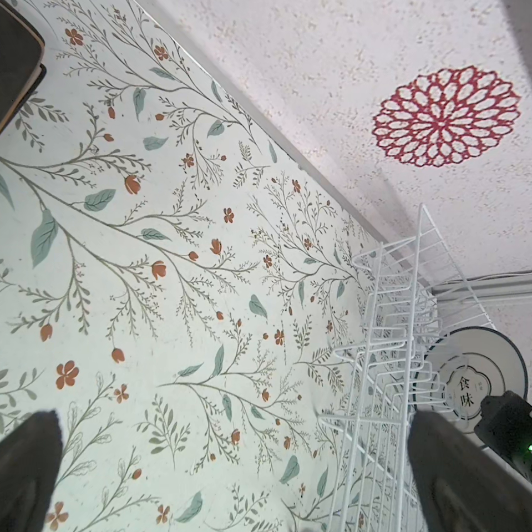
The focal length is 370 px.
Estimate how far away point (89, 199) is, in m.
0.301
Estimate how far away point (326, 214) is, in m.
0.555
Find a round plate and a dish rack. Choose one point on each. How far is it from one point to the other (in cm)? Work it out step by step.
Round plate: pixel (479, 364), depth ≈ 57.1 cm
Dish rack: pixel (375, 521), depth ≈ 48.0 cm
Offset across the image ≈ 24.8 cm
Depth offset = 57.1 - 48.0 = 9.1 cm
Straight-line distance = √(offset across the image² + depth offset²) = √(24.8² + 9.1²) = 26.4 cm
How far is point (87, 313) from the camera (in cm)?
28.0
